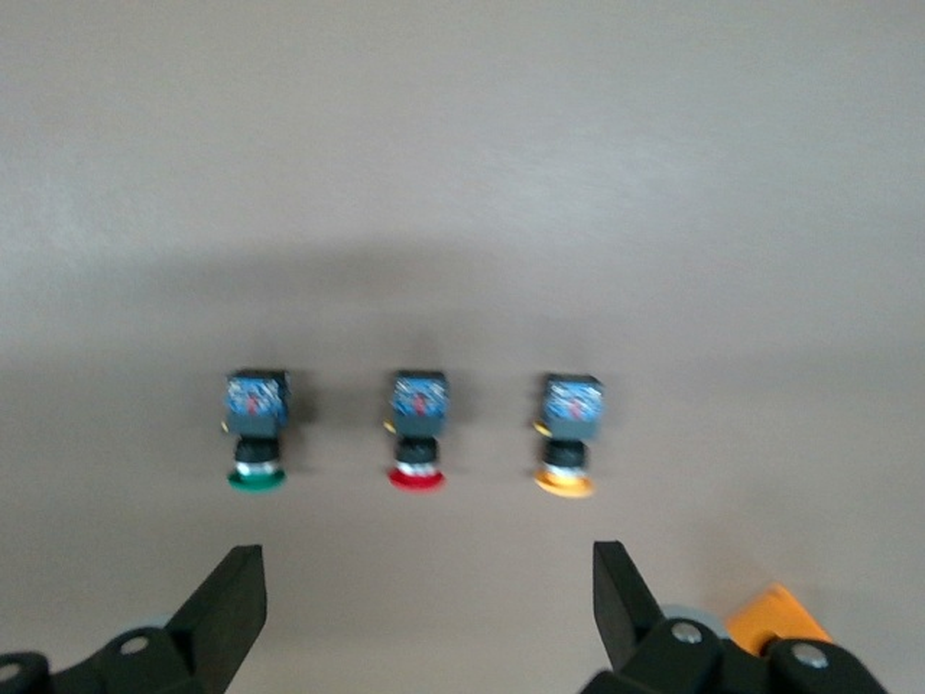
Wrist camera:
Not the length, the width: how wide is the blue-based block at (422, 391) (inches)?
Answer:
1.4 in
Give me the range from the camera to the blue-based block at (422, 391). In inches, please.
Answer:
14.1 in
